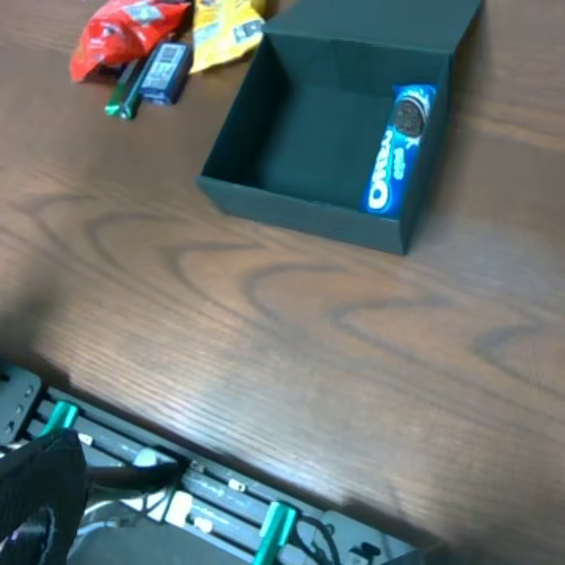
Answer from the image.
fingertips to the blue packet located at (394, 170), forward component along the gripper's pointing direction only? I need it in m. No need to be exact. 0.41 m forward.
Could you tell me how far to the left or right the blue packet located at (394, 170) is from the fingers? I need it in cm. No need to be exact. Best guess: 6 cm to the right.
